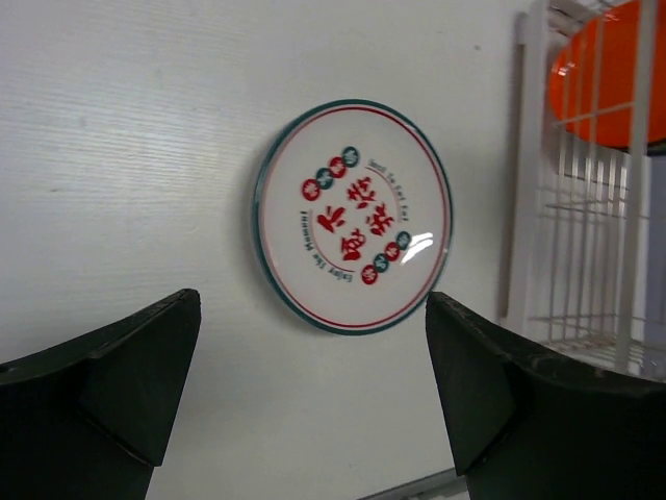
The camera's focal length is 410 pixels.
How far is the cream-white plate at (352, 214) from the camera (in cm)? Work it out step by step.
Real size ≈ 19.5 cm
Opposite edges: (352, 100), (352, 333)
Apparent size = 333 - 100 = 233 px
Distance = focal length * real size / apparent size = 410 * 19.5 / 233 = 34.3 cm
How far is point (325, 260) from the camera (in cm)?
35.1
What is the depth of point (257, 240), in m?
0.307
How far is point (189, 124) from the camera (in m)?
0.317
